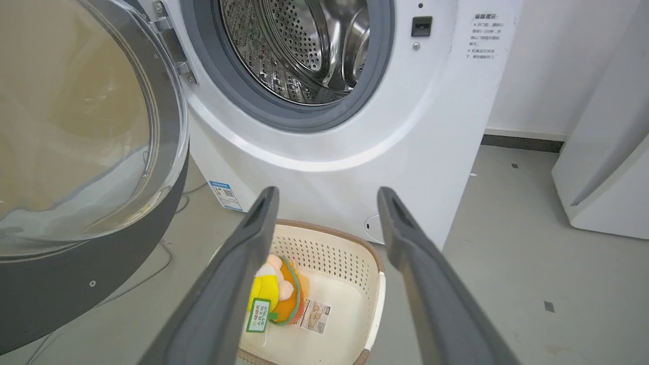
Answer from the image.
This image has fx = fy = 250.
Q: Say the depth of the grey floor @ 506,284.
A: 51.6 centimetres
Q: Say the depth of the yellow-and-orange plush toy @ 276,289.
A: 44.6 centimetres
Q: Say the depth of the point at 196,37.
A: 41.7 centimetres
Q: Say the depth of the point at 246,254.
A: 7.8 centimetres
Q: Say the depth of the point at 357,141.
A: 43.7 centimetres
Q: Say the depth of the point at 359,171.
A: 45.9 centimetres
